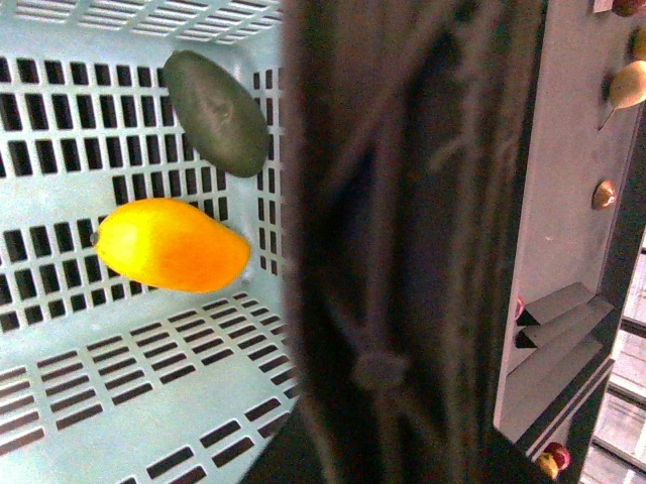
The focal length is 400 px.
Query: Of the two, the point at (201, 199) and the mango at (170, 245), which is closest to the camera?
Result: The mango at (170, 245)
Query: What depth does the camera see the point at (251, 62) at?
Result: 30.2 cm
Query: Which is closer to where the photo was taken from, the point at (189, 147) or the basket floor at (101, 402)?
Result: The basket floor at (101, 402)
